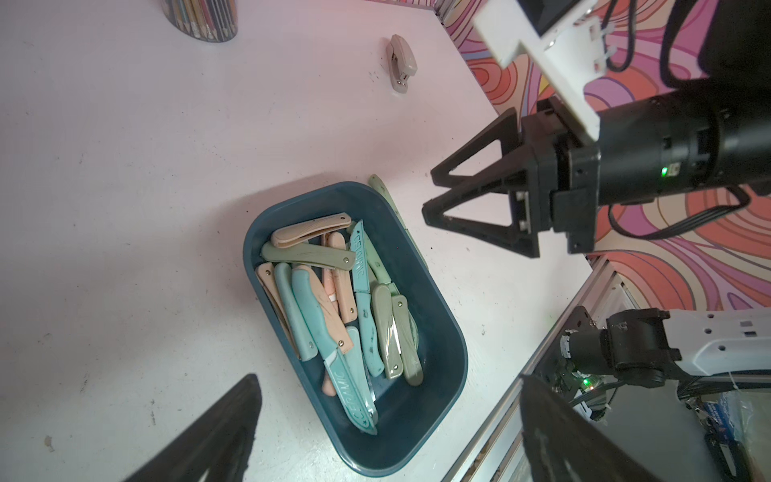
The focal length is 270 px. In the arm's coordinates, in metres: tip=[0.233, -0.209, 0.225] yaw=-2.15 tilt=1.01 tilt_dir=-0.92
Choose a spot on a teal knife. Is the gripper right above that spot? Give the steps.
Teal knife: at (335, 364)
Spot straight below the gripper: (299, 383)
Offset right in the picture ≈ 0.041 m
Offset up in the picture ≈ 0.015 m
Picture right, in the arm's axes = (cos(yaw), sin(yaw)) = (cos(-2.15), sin(-2.15)) = (-0.547, -0.837)
Picture up, in the arm's axes = (-sin(yaw), cos(yaw)) = (0.837, -0.547)
Move = offset right × picture right + offset up × picture up = 0.041 × (-0.547, -0.837) + 0.015 × (0.837, -0.547) = (-0.010, -0.043) m
New position = tip + move = (0.233, -0.209) + (-0.010, -0.043) = (0.223, -0.252) m
Distance to move = √((-0.010)² + (-0.043)²) = 0.044 m
Lined up (within 0.02 m)? 0.044 ≥ 0.02, so no
